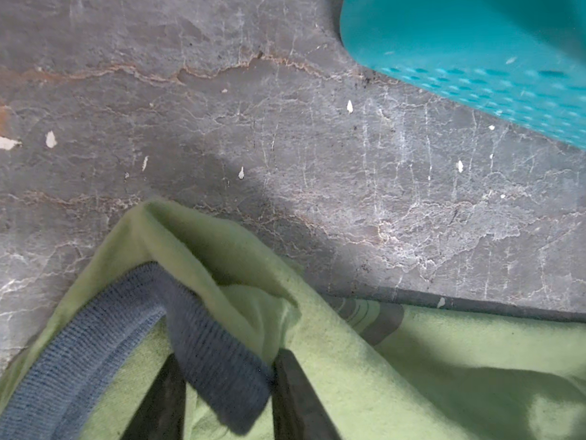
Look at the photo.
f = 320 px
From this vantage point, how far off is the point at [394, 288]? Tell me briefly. About 17.6 cm from the camera.
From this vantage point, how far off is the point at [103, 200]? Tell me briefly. About 10.8 cm from the camera.
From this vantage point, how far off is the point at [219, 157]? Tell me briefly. About 12.4 cm from the camera.
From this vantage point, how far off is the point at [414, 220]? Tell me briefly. About 17.4 cm from the camera.
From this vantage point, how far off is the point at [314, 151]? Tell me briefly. About 14.3 cm from the camera.
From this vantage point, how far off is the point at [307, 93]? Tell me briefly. About 13.6 cm from the camera.
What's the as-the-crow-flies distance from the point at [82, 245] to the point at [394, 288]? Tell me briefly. About 14.6 cm apart.
